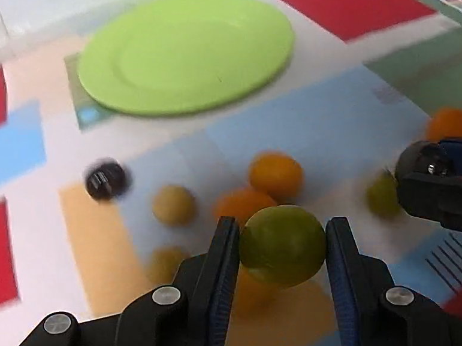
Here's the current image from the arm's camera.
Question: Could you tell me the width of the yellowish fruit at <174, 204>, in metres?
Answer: Approx. 0.028m.

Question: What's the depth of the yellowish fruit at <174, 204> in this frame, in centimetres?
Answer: Approx. 21.5cm.

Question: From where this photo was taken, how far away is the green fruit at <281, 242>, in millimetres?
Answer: Approx. 110mm.

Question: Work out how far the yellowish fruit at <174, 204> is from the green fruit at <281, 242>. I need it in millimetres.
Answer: Approx. 124mm.

